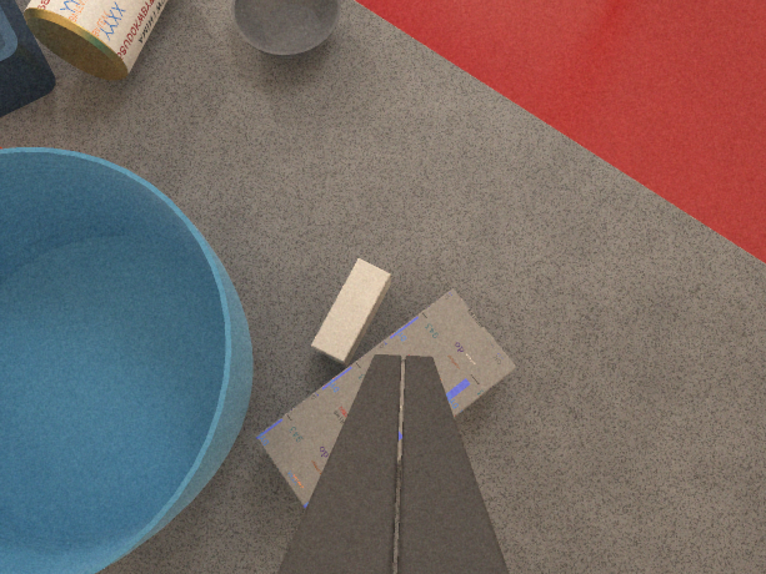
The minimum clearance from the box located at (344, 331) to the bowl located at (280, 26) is 0.171 m.
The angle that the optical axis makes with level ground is 76°.
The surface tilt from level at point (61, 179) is 85°.
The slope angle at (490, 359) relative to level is 0°.
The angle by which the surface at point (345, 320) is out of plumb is 90°.
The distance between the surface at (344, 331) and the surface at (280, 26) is 0.268 m.
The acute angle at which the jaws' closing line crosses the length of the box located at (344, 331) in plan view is 65°.
